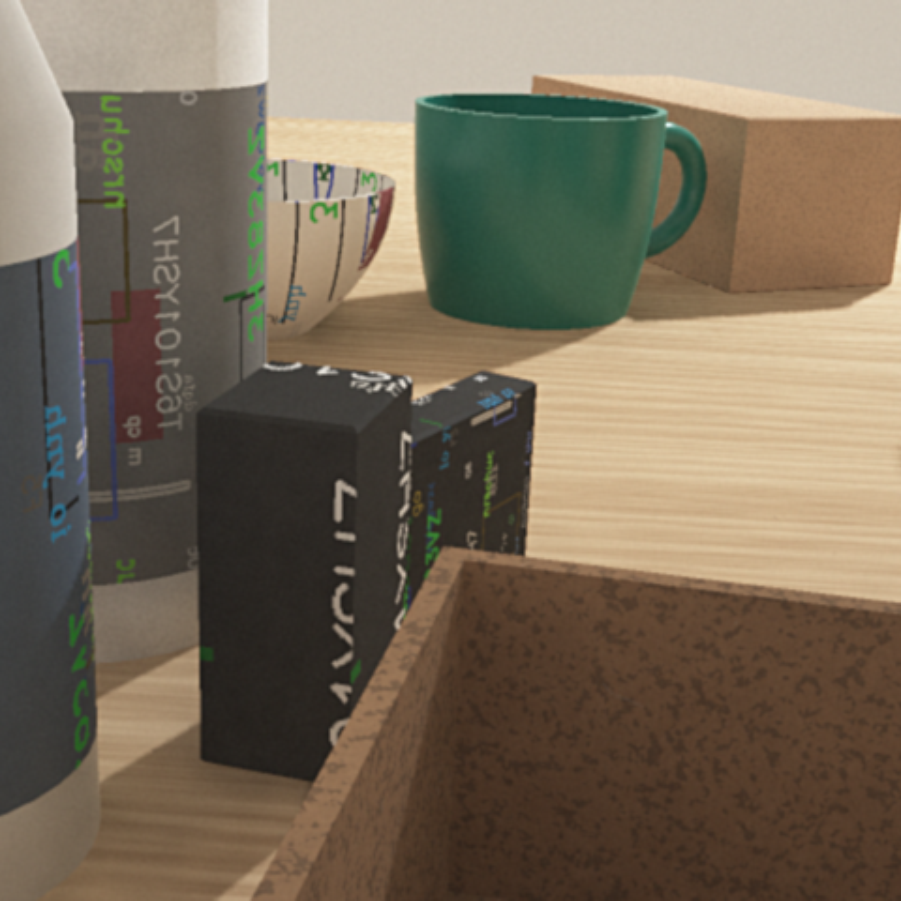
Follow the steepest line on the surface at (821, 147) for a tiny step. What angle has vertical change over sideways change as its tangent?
90 deg
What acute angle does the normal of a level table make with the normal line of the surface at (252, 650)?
90 deg
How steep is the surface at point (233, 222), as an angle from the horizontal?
90 deg
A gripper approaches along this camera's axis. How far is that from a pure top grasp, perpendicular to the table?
71 deg
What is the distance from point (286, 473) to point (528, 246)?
28.7 cm
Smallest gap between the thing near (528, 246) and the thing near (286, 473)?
25.5 cm
